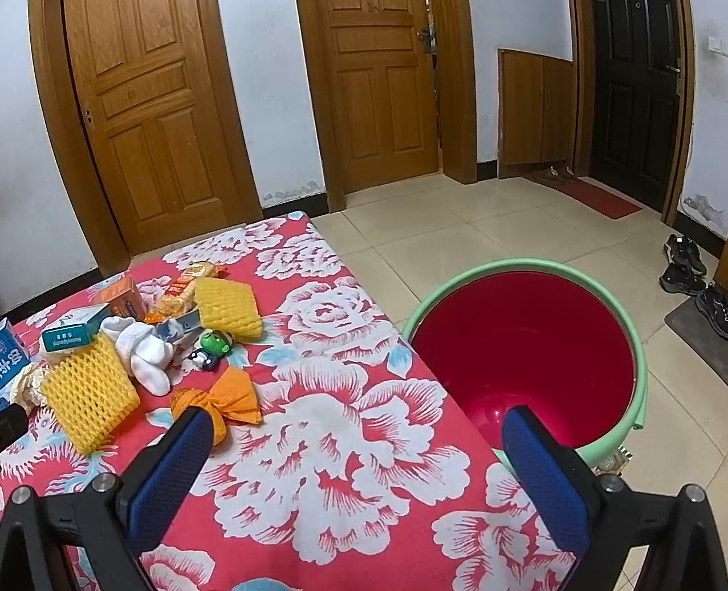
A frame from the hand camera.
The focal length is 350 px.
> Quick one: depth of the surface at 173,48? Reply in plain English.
Maybe 126cm.
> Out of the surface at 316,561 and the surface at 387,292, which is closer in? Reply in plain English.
The surface at 316,561 is nearer the lens.
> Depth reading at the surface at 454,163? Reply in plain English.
It's 210cm away.
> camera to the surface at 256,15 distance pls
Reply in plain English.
It's roughly 117cm from the lens.
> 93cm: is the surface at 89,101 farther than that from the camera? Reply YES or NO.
YES.
